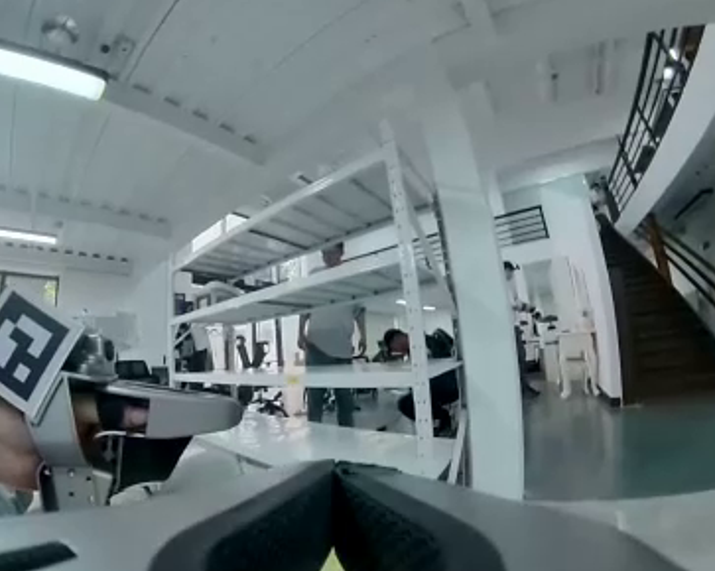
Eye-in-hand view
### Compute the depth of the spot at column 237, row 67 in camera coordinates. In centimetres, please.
161.1 cm.

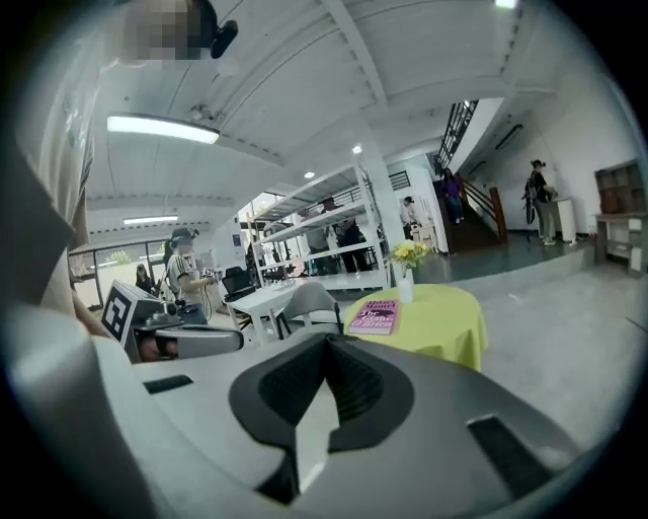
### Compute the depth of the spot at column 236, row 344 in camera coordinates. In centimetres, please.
14.8 cm.

